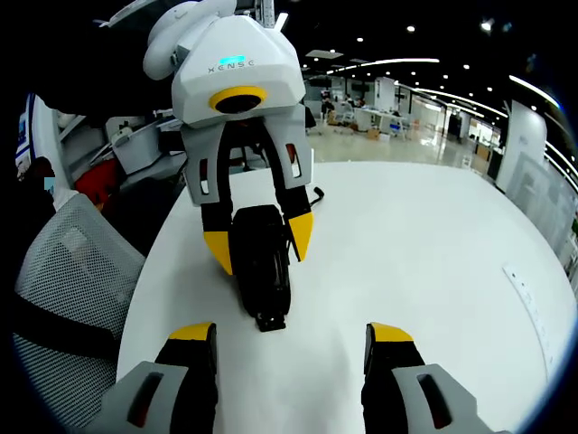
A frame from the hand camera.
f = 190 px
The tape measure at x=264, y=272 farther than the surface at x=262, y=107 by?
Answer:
51 millimeters
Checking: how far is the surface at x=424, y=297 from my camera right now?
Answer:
171 millimeters
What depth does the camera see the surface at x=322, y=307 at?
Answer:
177 millimeters
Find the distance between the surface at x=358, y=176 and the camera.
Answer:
404 millimeters
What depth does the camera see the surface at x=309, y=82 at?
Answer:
4088 millimeters
